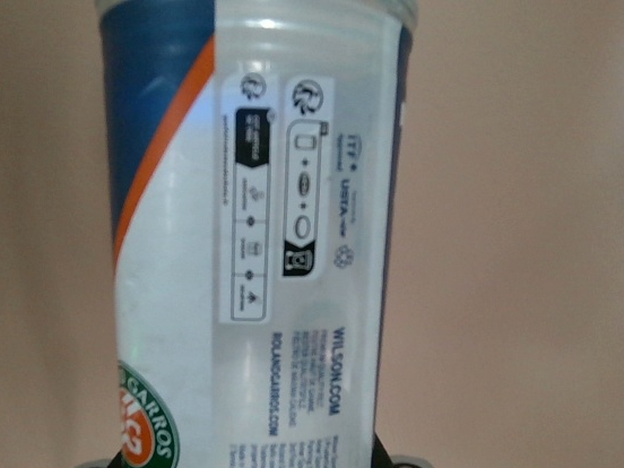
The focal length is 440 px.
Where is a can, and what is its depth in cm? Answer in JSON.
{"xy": [254, 110], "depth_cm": 8.0}
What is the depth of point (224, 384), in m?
0.09
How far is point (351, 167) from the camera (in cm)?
8.8
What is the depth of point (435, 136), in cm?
25.9
